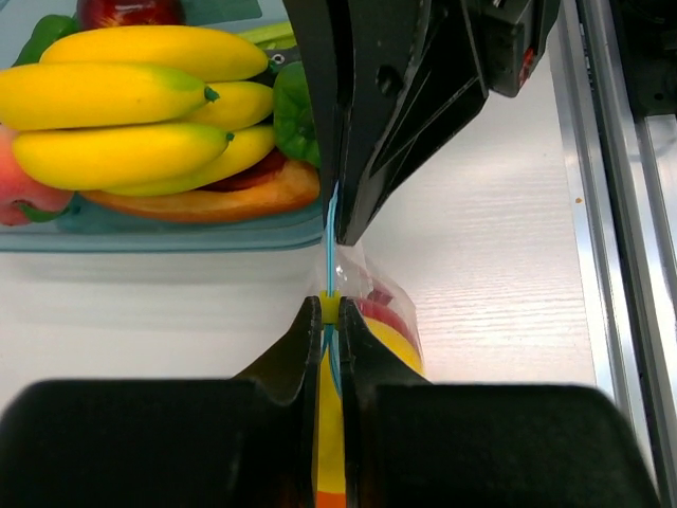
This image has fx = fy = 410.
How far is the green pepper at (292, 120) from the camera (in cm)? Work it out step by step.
True size ≈ 6.2 cm
Endpoints: (283, 68), (299, 159)
Size in pixels = sqrt((299 - 283)^2 + (159 - 68)^2) = 92 px
Depth = focal length * true size / size in pixels = 410 * 6.2 / 92 = 27.6 cm
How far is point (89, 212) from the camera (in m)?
0.374
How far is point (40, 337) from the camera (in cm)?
35.6
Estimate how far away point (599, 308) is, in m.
0.295
